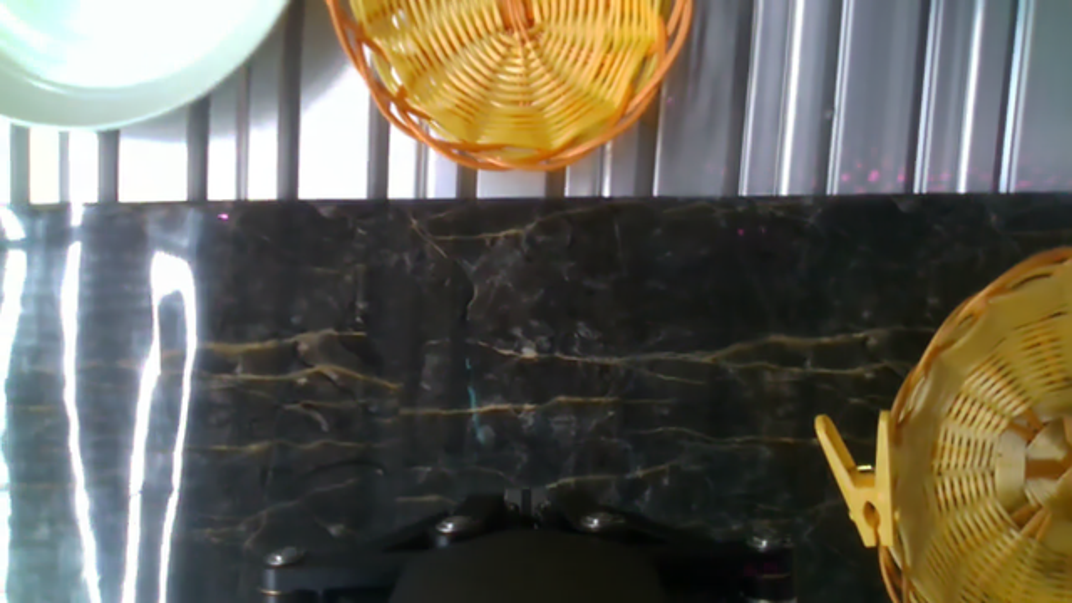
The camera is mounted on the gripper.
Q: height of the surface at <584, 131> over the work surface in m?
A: 0.032 meters.
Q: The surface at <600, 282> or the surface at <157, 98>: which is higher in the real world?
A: The surface at <157, 98>.
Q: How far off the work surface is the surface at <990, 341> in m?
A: 0.022 meters.
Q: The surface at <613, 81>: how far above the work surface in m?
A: 0.022 meters.
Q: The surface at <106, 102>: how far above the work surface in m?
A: 0.017 meters.
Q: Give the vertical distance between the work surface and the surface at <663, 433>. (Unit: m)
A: 0.000 meters.
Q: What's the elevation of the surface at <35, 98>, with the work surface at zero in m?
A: 0.020 meters.
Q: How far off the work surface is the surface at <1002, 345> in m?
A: 0.020 meters.
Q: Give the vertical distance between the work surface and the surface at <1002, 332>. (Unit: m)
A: 0.024 meters.
